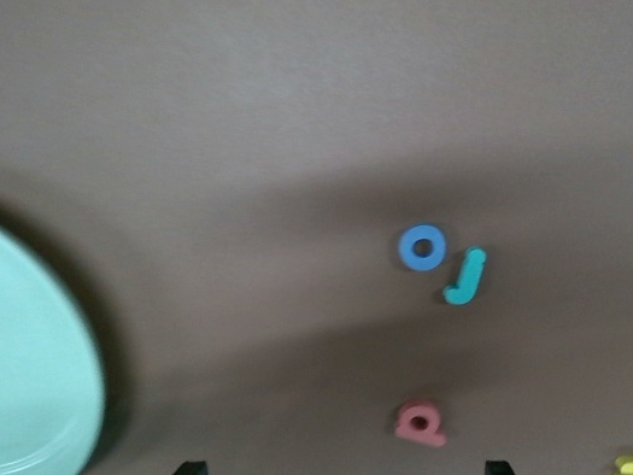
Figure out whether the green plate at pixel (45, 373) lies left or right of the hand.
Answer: To line up with the green plate at pixel (45, 373), the gripper must shift left.
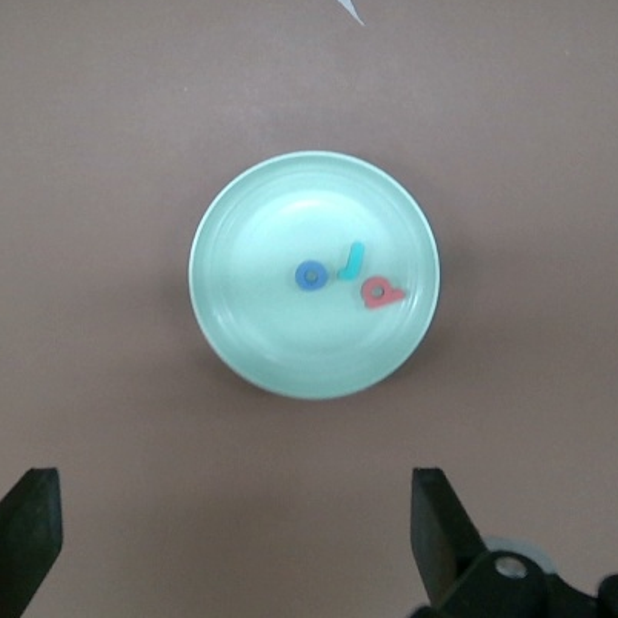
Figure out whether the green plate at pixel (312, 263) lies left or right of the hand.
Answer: To line up with the green plate at pixel (312, 263), the gripper must shift right.
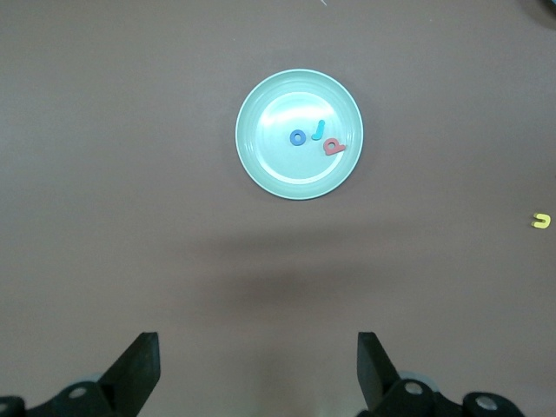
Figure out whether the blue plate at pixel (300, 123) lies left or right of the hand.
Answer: To line up with the blue plate at pixel (300, 123), the gripper must shift right.
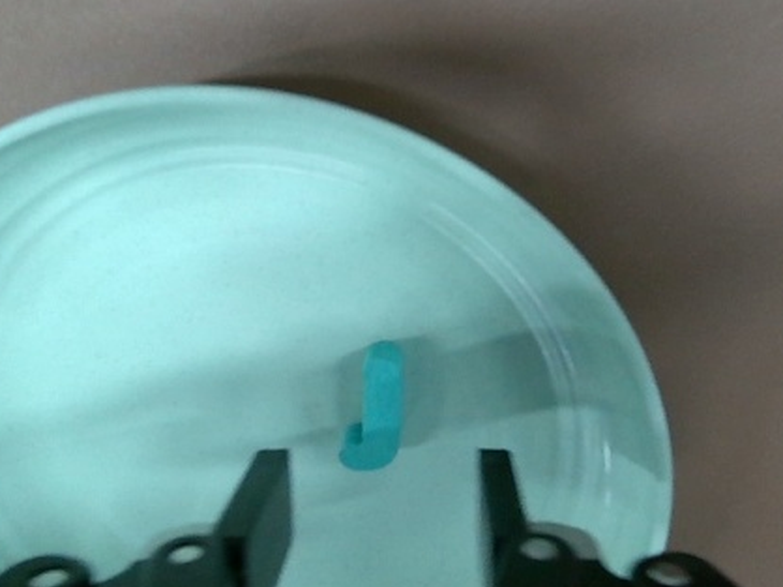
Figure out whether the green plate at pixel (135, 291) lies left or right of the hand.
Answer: To line up with the green plate at pixel (135, 291), the gripper must shift left.
